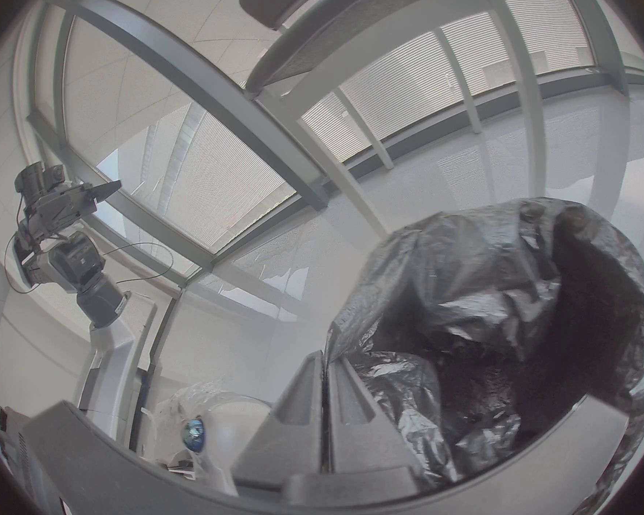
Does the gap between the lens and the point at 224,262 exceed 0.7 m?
Yep
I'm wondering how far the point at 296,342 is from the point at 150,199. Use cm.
About 152.6 cm
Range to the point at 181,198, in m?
About 1.050 m
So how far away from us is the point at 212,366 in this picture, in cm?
About 75.2 cm
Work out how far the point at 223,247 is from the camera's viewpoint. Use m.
About 1.431 m
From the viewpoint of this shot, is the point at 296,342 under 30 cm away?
Nope
